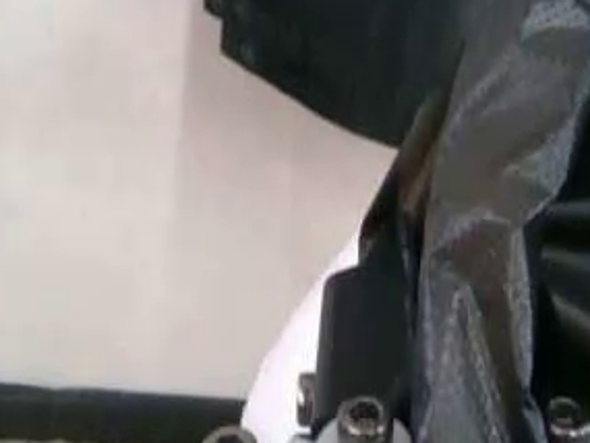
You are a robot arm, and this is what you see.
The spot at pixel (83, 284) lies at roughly 20.9 inches from the camera.
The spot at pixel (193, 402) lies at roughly 24.3 inches from the camera.
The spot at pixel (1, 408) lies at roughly 22.7 inches from the camera.
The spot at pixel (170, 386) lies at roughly 23.8 inches from the camera.
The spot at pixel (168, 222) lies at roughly 20.2 inches from the camera.
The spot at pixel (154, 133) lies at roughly 18.6 inches from the camera.
